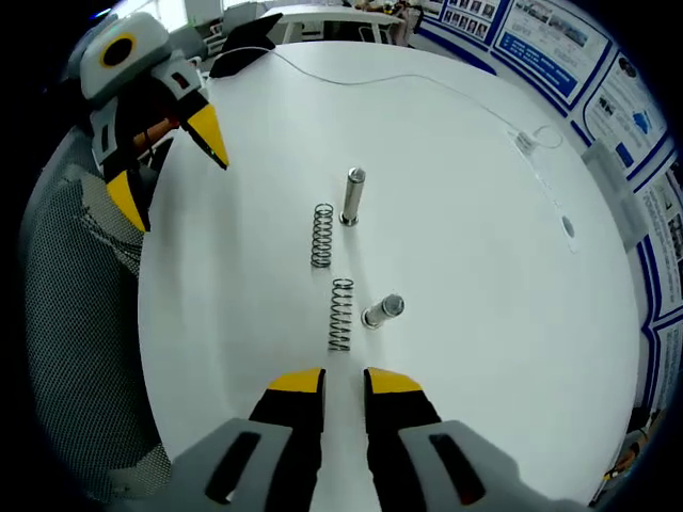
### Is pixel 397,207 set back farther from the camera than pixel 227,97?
Nope.

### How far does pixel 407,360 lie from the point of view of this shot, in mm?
156

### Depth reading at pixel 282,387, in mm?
83

